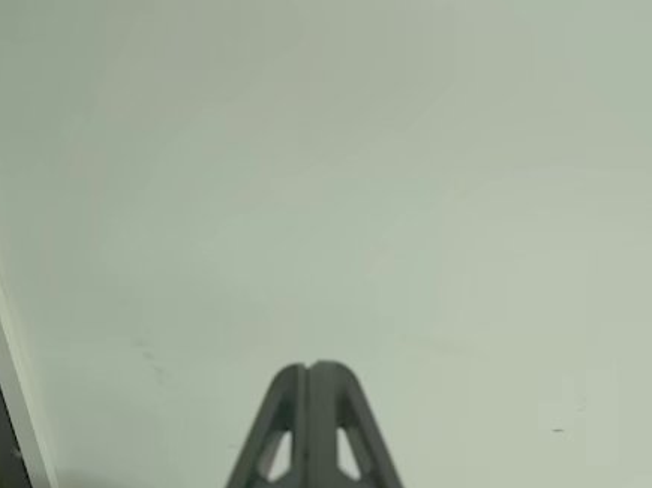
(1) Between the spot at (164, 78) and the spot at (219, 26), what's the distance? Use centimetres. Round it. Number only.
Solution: 6
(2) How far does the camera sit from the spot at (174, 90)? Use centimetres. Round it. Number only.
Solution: 54
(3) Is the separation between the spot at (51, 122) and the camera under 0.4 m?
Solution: No.
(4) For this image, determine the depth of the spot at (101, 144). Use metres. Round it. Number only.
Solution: 0.56
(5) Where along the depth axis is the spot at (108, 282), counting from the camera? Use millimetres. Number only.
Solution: 610
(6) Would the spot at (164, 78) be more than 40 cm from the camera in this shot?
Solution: Yes.
